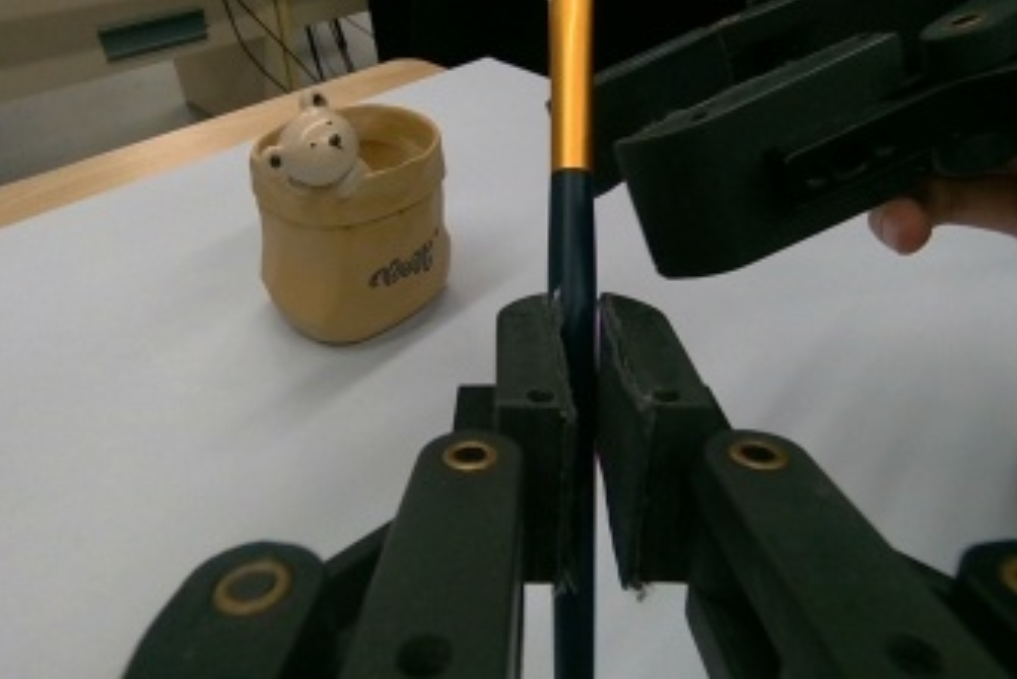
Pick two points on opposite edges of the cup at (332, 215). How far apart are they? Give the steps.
Physical size: about 7.4 cm
Edges: (260, 221), (442, 208)
Size in the image = sqrt((442 - 260)^2 + (221 - 208)^2) = 182 px
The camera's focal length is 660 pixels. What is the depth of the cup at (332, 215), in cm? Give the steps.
Distance = focal length * physical size / size in the image = 660 * 7.4 / 182 = 26.8 cm
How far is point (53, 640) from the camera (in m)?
0.190
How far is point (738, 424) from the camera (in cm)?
25.8
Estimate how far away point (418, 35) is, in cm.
133.1
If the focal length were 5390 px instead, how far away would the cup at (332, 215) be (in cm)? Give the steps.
Distance = focal length * physical size / size in the image = 5390 * 7.4 / 182 = 219.2 cm
